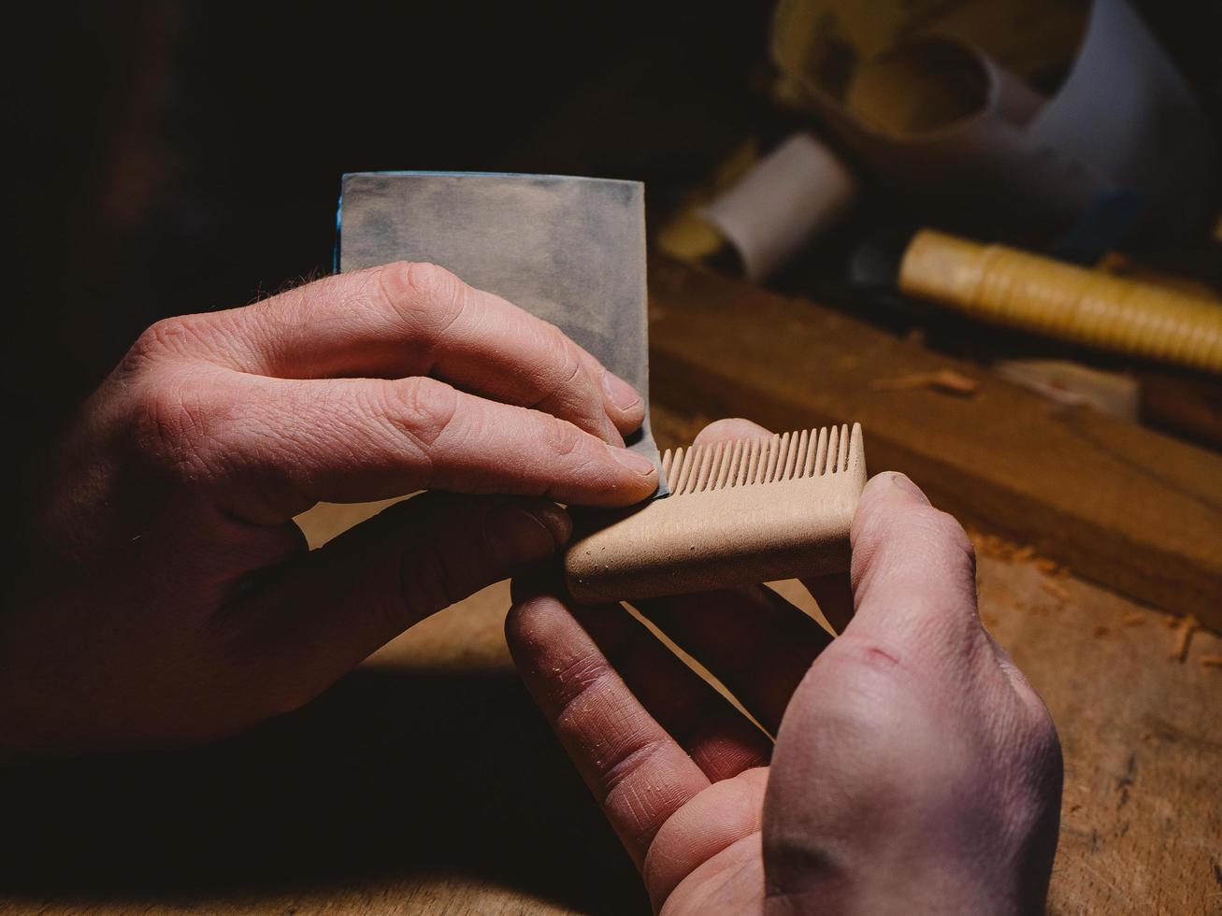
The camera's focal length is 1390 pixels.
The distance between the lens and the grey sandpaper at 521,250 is 36.3 cm.
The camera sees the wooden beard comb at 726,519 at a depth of 33.1 cm.
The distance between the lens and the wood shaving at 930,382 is 49.7 cm.
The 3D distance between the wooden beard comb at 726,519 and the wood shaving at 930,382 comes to 19.2 cm.
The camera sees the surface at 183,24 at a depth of 49.9 cm.
